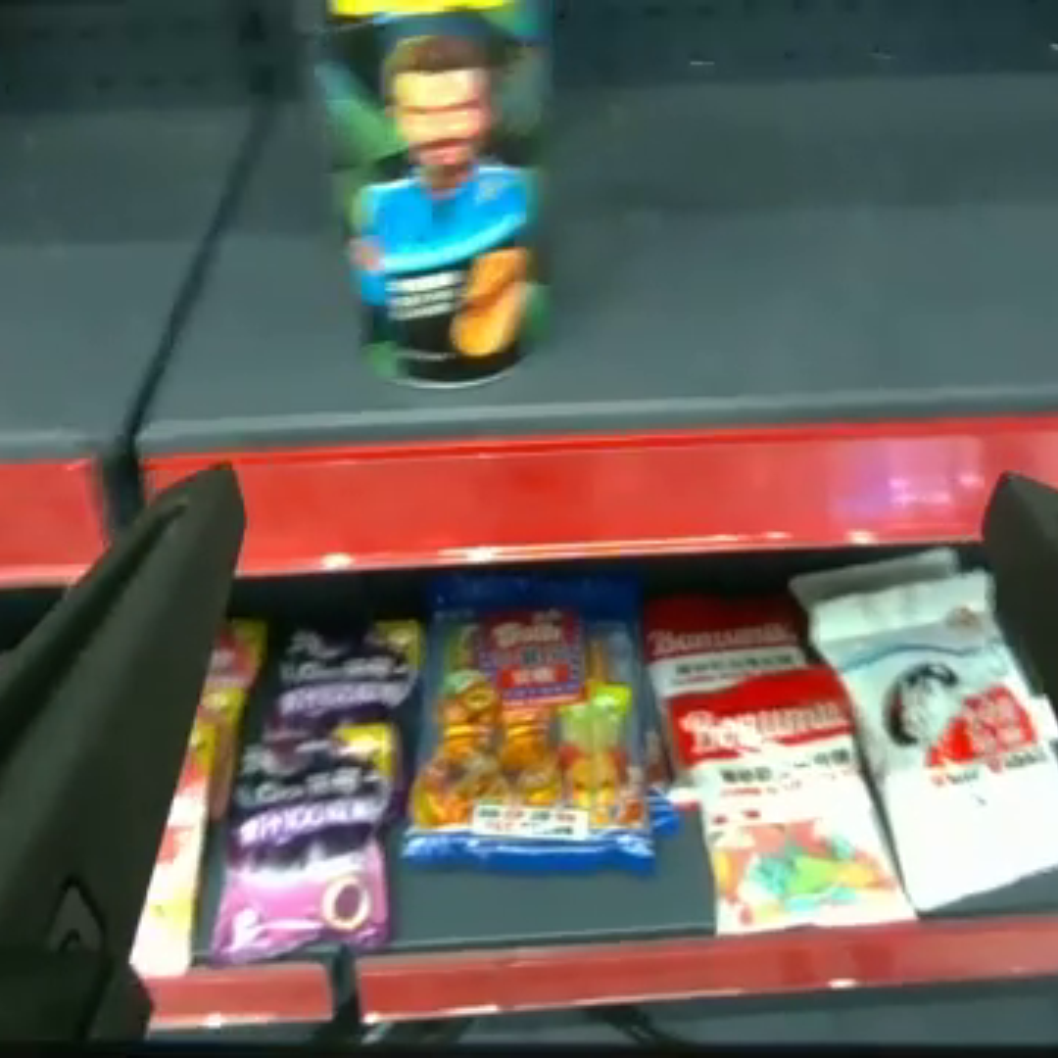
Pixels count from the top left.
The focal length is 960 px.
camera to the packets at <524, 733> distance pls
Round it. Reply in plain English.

About 26 inches from the camera.

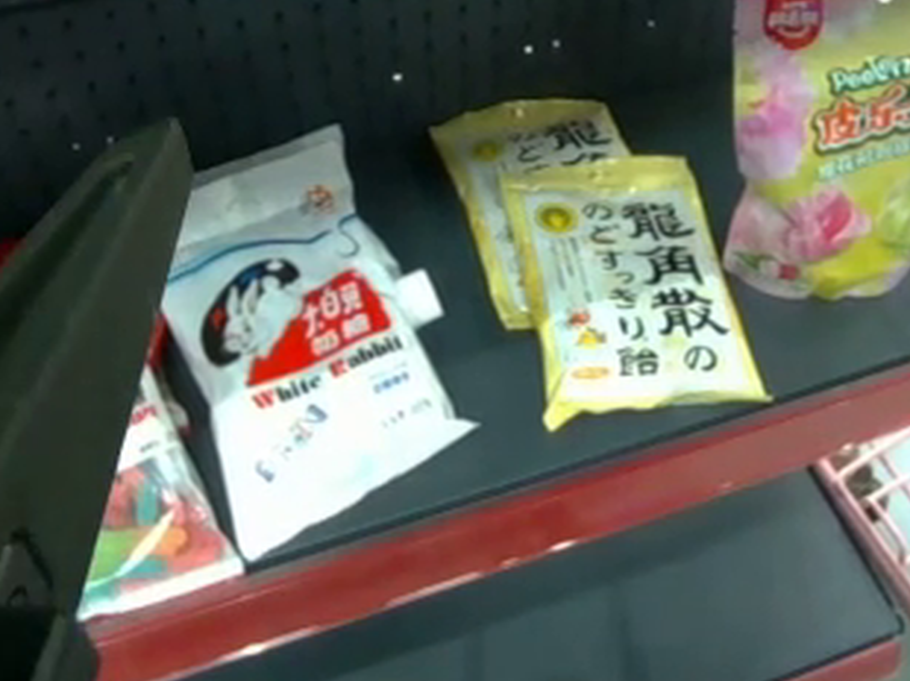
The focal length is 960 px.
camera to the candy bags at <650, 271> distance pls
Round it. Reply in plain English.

About 24 inches from the camera.

